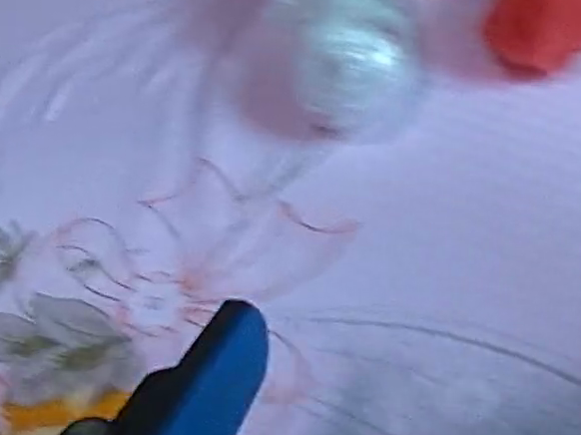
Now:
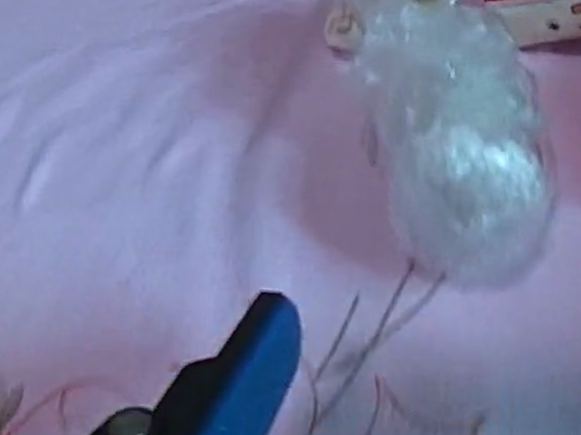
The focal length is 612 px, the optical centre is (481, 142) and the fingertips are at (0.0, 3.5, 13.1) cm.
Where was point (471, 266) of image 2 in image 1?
[355, 125]
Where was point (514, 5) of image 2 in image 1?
out of view
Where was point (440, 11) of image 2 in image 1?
out of view
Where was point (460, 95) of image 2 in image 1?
out of view
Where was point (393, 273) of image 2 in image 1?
[303, 137]
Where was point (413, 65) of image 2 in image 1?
out of view
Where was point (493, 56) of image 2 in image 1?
out of view
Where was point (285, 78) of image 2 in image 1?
[239, 21]
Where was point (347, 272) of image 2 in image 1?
[273, 140]
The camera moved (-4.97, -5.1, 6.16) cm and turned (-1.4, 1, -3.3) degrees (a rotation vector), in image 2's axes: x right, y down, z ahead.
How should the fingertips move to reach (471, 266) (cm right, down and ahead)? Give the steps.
In image 1: (355, 125)
Lens distortion: small
Without the rotation = (355, 125) rotated by (1.4, -1, 3.3) degrees = (345, 102)
Parallax in y = 102 - 266 = -164 px
Pixels from centre = 102 - 142 = -40 px
Depth = (focal length * move down - pixels from centre * move ahead) / parallax = (612 * (-5.1) - (-40) * 6.16) / (-164) = (-3121.2 - (-246.4)) / (-164) = -2874.8 / (-164) = 17.5 cm
Right of the camera = (x - centre x) * depth / focal length = (471 - 481) * 17.5 / 612 = -0.3 cm
Down from the camera = (y - centre y) * depth / focal length = (266 - 142) * 17.5 / 612 = 3.5 cm
From the fingertips = (right, down, depth) - fingertips = (-0.3, 3.5, 17.5) - (0.0, 3.5, 13.1) = (-0.3, 0.0, 4.4) cm
Is that point where the fingertips would close? no
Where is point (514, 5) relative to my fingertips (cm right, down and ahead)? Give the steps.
In image 1: out of view, so can't triangulate
Estimated depth ~ 23.7 cm
Right of the camera = (x - centre x) * depth / focal length = (514 - 481) * 23.7 / 612 = 1.3 cm
Down from the camera = (y - centre y) * depth / focal length = (5 - 142) * 23.7 / 612 = -5.3 cm
From the fingertips = (right, down, depth) - fingertips = (1.3, -5.3, 23.7) - (0.0, 3.5, 13.1) = (1.3, -8.8, 10.6) cm
Is that point where the fingertips would close? no
